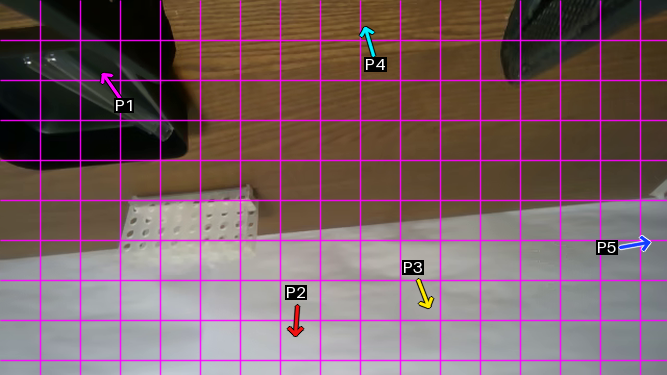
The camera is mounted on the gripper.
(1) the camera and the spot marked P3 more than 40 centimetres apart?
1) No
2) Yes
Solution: 2) Yes
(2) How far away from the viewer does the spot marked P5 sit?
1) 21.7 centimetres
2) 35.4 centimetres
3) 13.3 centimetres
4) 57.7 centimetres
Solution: 4) 57.7 centimetres
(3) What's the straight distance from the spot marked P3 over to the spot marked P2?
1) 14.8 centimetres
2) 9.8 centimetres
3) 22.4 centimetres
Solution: 3) 22.4 centimetres
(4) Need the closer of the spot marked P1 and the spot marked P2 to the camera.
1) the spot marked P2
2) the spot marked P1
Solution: 2) the spot marked P1
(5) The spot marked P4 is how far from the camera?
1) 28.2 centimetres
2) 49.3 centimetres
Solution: 1) 28.2 centimetres
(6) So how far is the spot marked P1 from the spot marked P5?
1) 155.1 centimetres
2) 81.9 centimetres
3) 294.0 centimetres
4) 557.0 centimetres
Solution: 2) 81.9 centimetres
